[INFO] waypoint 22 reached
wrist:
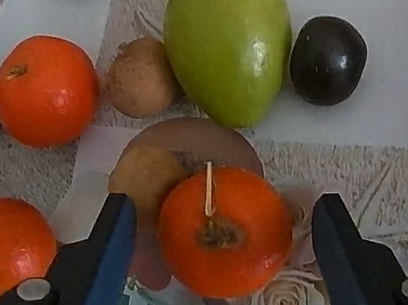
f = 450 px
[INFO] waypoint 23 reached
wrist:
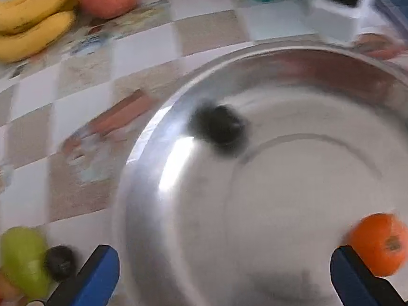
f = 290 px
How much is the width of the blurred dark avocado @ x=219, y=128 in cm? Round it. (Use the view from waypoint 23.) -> about 3 cm
